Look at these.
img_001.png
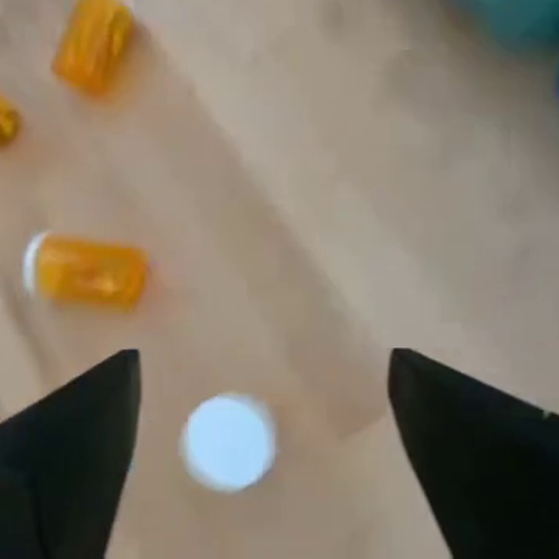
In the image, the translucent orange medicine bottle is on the left.
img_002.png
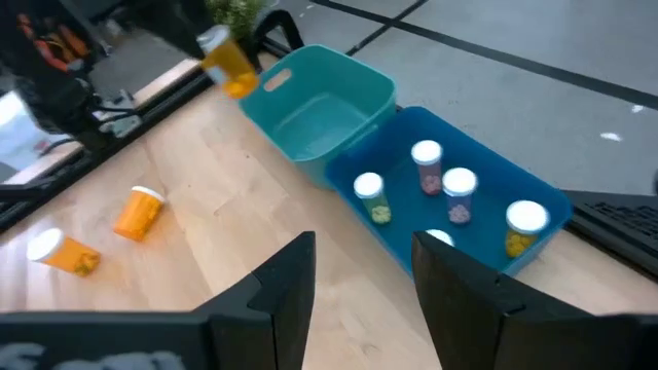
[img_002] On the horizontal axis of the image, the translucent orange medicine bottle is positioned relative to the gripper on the left.
